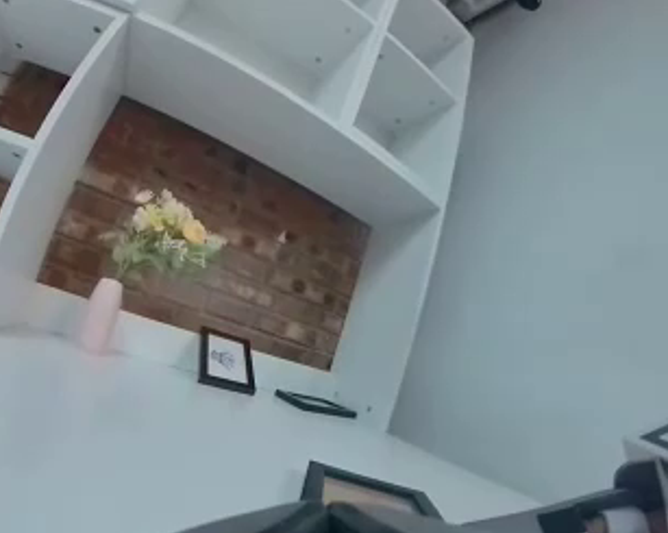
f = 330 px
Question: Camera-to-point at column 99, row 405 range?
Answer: 9.9 inches

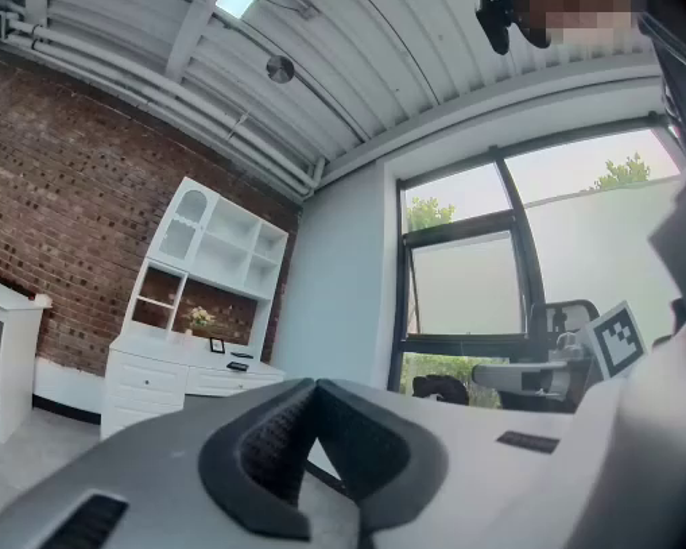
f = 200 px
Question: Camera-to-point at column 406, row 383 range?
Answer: 52.8 inches

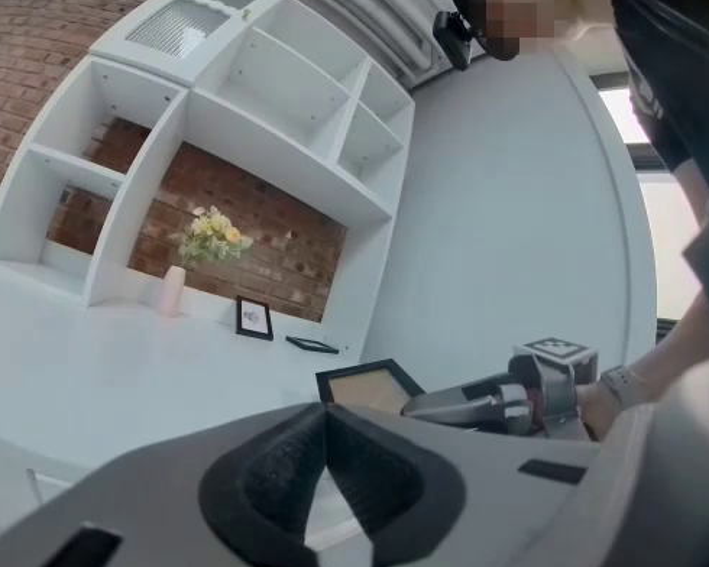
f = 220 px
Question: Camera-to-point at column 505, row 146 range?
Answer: 32.6 inches

